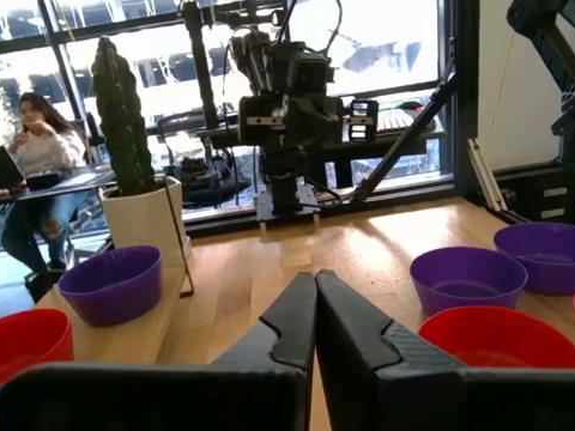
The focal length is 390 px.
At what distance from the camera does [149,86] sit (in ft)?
10.13

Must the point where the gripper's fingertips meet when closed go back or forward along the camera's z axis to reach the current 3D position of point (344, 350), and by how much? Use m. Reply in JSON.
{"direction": "back", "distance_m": 0.038}

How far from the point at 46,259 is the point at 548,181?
271.5 cm

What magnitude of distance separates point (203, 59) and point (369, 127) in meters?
0.93

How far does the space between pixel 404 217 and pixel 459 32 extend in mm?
342

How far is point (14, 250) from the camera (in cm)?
231.1

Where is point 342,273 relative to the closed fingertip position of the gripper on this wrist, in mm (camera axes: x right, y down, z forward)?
(72, 66, 463)

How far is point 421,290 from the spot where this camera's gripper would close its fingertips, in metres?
0.37

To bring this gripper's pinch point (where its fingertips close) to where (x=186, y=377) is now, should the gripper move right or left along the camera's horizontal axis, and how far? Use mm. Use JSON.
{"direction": "left", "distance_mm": 17}

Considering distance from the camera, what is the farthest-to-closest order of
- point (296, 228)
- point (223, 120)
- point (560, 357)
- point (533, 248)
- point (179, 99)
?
point (179, 99)
point (223, 120)
point (296, 228)
point (533, 248)
point (560, 357)

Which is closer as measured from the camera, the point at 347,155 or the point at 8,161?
the point at 347,155

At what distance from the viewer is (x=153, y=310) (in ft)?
1.58

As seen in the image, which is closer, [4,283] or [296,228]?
[296,228]

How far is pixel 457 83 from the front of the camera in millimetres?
719

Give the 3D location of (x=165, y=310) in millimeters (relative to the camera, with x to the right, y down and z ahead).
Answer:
(-152, 119, 480)

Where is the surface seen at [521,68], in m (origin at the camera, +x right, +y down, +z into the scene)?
(1.491, -0.934, 2.487)

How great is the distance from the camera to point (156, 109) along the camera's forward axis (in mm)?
3142

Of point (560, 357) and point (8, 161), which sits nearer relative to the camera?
point (560, 357)

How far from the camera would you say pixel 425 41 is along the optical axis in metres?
2.97

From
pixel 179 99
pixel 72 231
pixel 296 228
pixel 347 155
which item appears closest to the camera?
pixel 296 228

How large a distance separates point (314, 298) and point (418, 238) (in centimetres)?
60.5

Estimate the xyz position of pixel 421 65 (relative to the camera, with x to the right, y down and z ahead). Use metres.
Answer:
(1.028, -1.158, 3.006)

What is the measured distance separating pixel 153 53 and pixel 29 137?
1173 mm

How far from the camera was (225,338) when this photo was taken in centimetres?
46.3

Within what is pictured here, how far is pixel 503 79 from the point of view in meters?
2.46

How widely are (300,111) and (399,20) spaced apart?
285.5 centimetres

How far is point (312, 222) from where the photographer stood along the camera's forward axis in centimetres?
79.0
